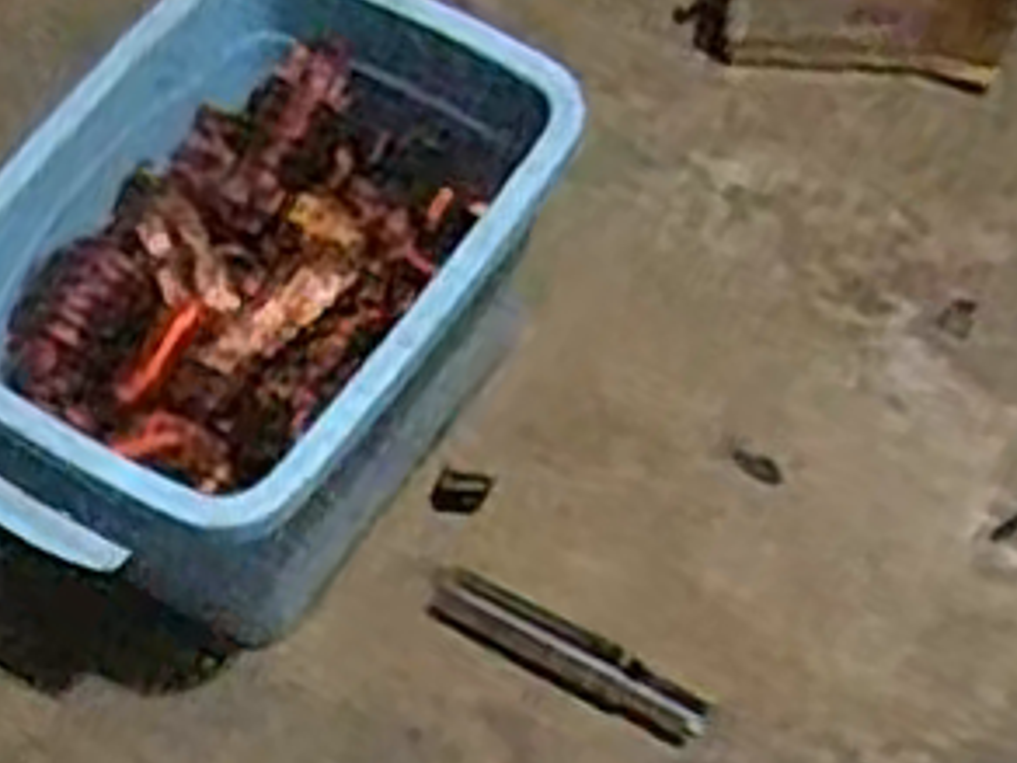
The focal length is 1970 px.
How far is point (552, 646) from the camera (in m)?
0.85
